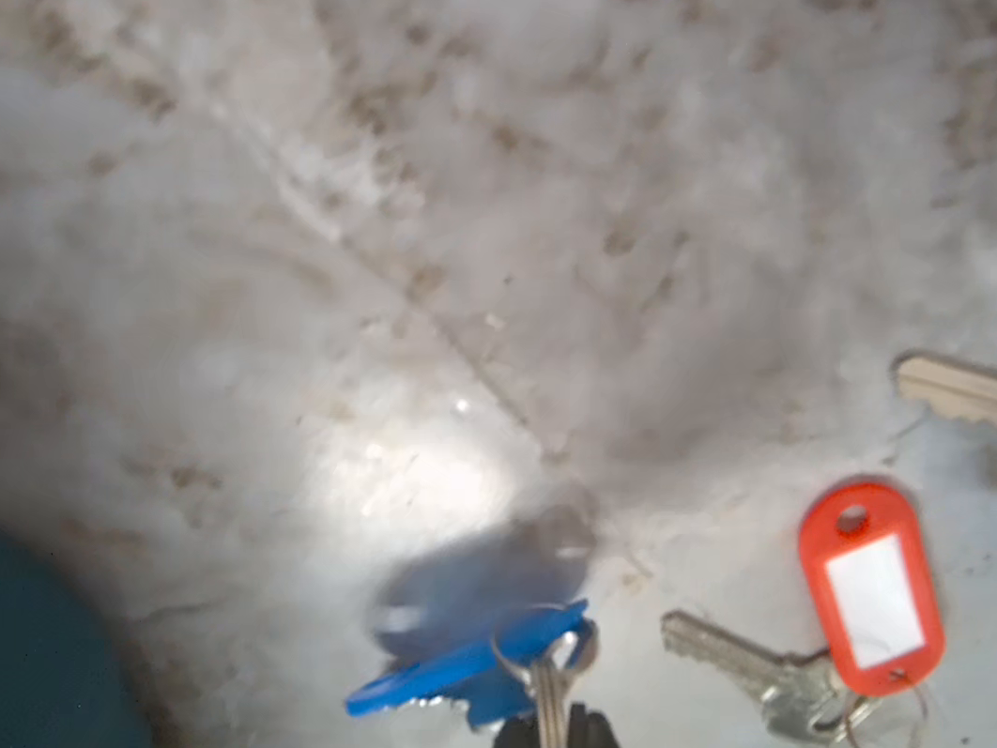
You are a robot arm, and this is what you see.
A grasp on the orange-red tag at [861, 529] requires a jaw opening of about 22 millimetres.
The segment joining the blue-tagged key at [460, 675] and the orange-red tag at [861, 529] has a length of 79 millimetres.
